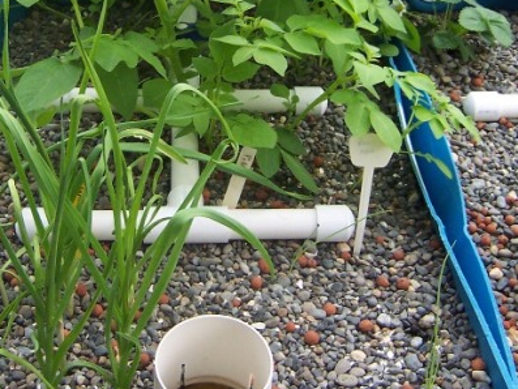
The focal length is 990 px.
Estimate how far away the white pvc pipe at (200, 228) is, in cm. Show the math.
Endpoints: (24, 226), (355, 224)
True span ≈ 37.2 cm
Span in the image = √((355 - 24)² + (226 - 224)²) = 331 px
Depth = focal length · true span / span in the image = 990 · 37.2 / 331 = 111.3 cm
